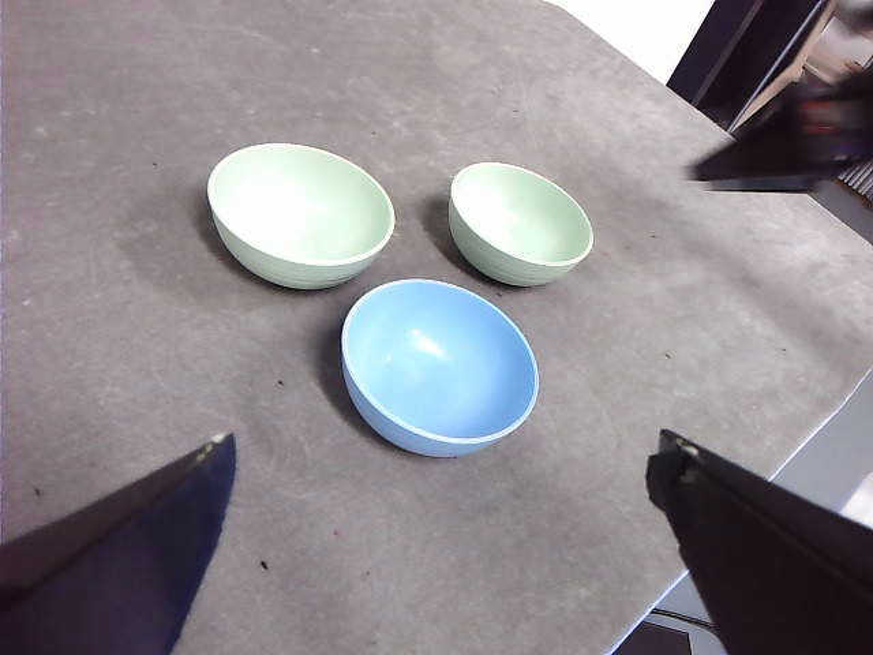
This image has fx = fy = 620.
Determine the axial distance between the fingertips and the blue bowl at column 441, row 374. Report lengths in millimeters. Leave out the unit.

307

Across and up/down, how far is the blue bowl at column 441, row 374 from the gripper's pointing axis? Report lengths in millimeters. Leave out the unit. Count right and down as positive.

-4, 123

